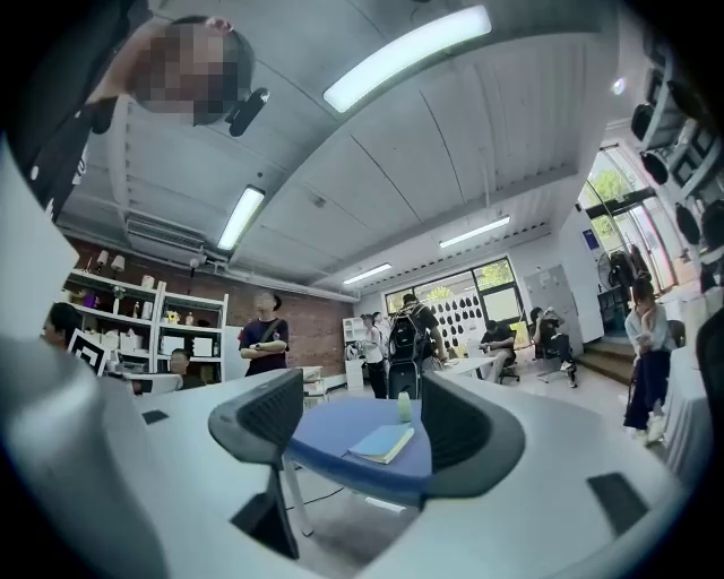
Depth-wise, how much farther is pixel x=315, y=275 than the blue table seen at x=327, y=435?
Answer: 371 cm.
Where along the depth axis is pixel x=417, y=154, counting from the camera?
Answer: 152 cm.
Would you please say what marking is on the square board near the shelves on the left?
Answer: A black and white square pattern
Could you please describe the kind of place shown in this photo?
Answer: It is an indoor workspace with desks, shelves and several people in it.
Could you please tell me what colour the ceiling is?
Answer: The ceiling is white.
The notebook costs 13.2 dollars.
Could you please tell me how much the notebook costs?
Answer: The notebook costs 13.2 dollars.
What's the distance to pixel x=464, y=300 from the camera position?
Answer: 398 cm.
